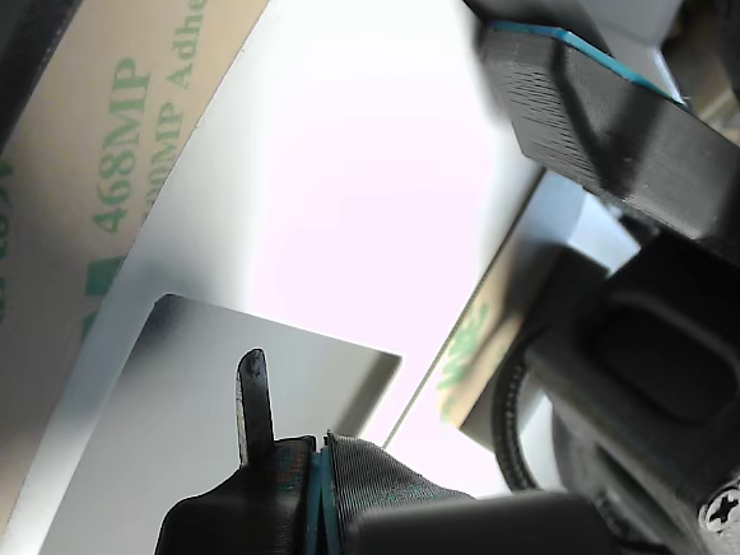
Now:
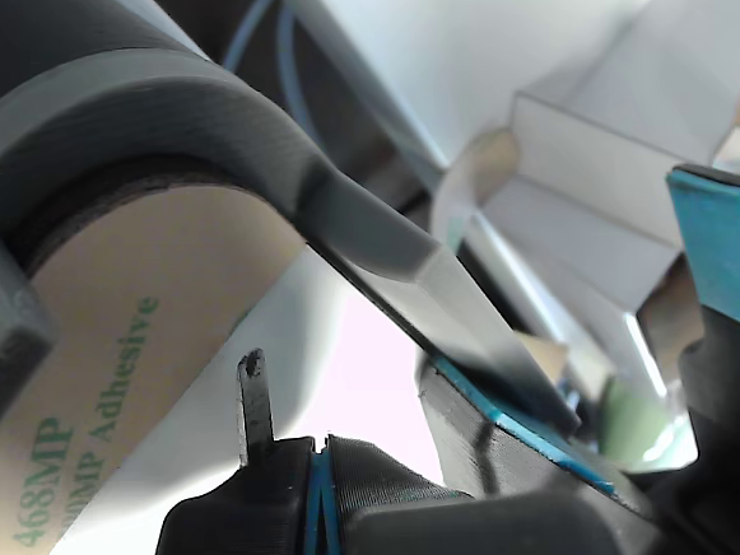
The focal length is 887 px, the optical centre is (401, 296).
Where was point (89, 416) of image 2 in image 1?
[169, 60]
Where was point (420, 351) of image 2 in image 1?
[475, 18]
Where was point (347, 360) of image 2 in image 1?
[409, 18]
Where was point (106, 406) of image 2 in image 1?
[185, 48]
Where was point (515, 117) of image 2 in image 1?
out of view
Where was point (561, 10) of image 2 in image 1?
out of view
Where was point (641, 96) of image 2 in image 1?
out of view
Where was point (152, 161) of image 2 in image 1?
out of view
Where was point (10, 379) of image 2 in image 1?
on the gripper
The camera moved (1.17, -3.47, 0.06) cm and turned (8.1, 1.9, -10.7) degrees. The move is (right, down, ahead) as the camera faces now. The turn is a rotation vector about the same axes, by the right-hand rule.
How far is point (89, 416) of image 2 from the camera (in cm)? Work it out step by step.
In image 1: (169, 60)
Lens distortion: too large to triangulate
Estimated depth ≈ 10.3 cm
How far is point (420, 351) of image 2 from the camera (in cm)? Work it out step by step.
In image 1: (475, 18)
Lens distortion: too large to triangulate
Estimated depth ≈ 15.4 cm
